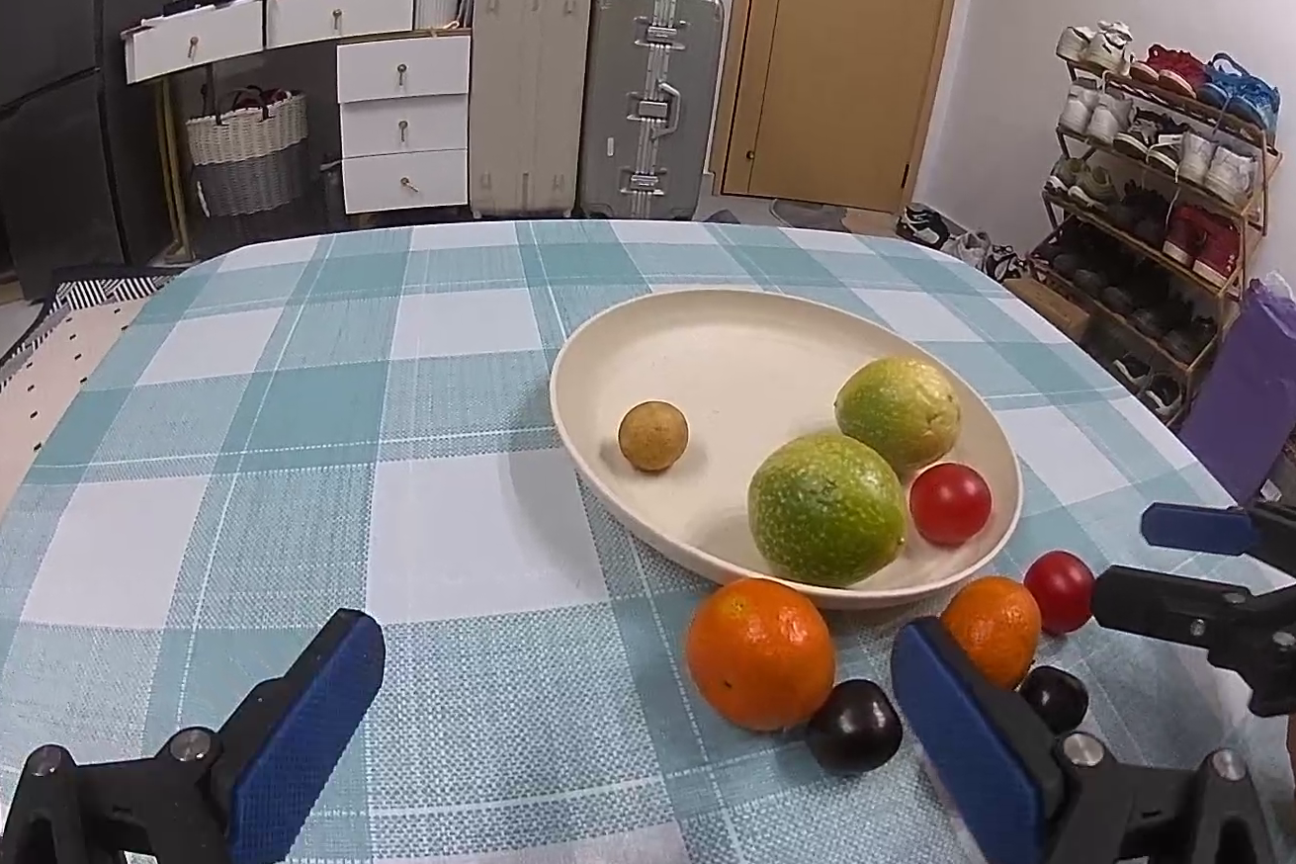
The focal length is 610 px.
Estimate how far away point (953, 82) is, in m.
1.95
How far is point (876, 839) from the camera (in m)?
0.13
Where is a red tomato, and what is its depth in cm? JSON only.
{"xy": [949, 502], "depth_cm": 20.0}
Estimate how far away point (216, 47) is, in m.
1.00
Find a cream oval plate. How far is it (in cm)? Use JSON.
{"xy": [712, 334], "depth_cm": 31.0}
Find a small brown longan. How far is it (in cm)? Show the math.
Pixel: (652, 435)
Opposite edges: (627, 461), (679, 409)
Apparent size = √((679 − 627)² + (461 − 409)²) = 74 px
Physical size ≈ 2.7 cm
Distance from the camera = focal length × physical size ÷ apparent size = 610 × 2.7 ÷ 74 = 22.3 cm
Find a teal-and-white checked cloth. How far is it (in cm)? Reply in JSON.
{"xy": [356, 433], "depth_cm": 23.7}
